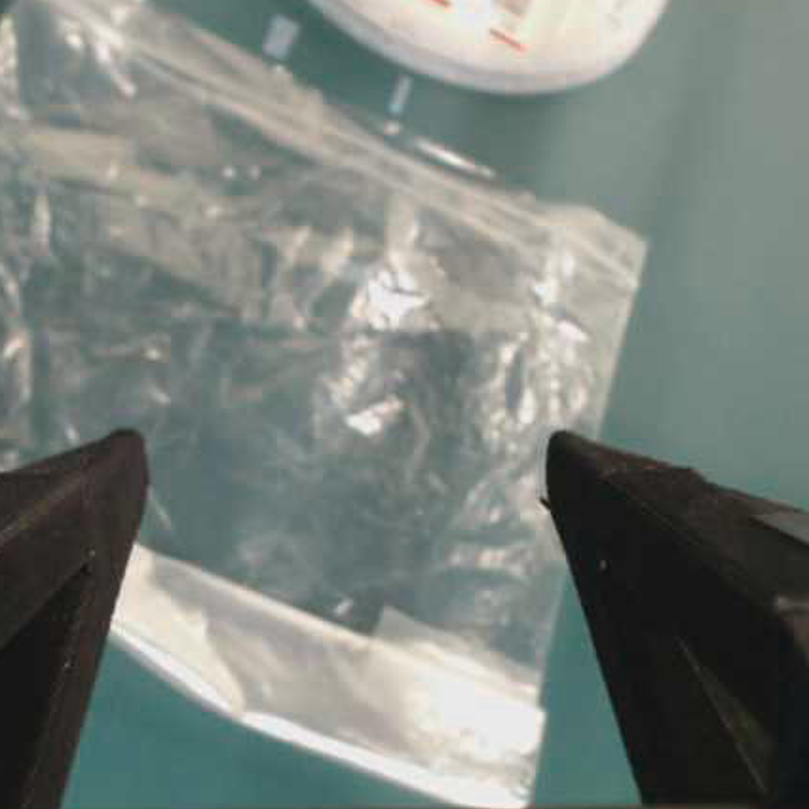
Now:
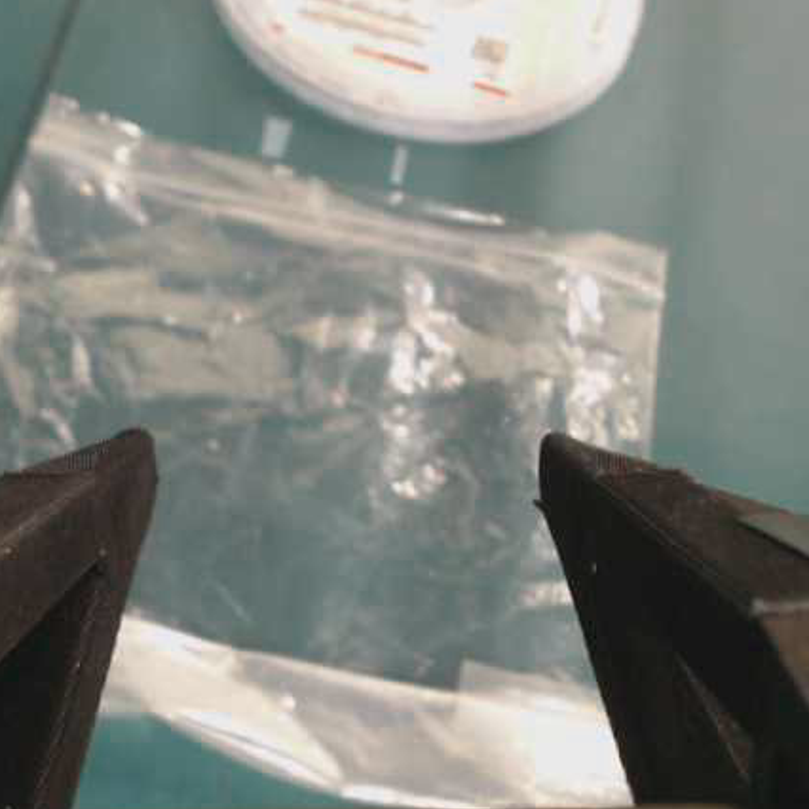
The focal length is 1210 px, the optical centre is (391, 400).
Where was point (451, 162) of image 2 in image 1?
[453, 103]
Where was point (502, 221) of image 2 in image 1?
[492, 174]
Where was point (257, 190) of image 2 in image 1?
[253, 86]
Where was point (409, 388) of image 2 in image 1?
[375, 322]
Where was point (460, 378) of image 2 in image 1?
[427, 323]
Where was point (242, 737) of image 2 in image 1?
[146, 643]
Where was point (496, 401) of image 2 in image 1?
[459, 354]
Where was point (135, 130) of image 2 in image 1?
out of view
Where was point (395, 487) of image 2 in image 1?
[344, 419]
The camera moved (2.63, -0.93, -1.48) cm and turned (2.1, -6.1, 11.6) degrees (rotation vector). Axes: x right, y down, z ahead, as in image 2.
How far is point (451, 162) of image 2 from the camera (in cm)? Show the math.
Match in image 1: (453, 103)
Lens distortion: small
Without the rotation = (453, 103) rotated by (-2.1, 6.1, -11.6) degrees = (525, 128)
Parallax in x = 525 − 451 = 74 px
Pixels from centre = 525 − 391 = 134 px
Depth = (focal length × move right − pixels from centre × move ahead) / parallax = (1210 × 2.63 − 134 × (-1.48)) / 74 = (3182.3 − (-198.32)) / 74 = 3380.62 / 74 = 45.7 cm
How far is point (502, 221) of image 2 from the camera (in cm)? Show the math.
Match in image 1: (492, 174)
Lens distortion: small
Without the rotation = (492, 174) rotated by (-2.1, 6.1, -11.6) degrees = (578, 188)
Parallax in x = 578 − 502 = 76 px
Pixels from centre = 578 − 391 = 187 px
Depth = (focal length × move right − pixels from centre × move ahead) / parallax = (1210 × 2.63 − 187 × (-1.48)) / 76 = (3182.3 − (-276.76)) / 76 = 3459.06 / 76 = 45.5 cm
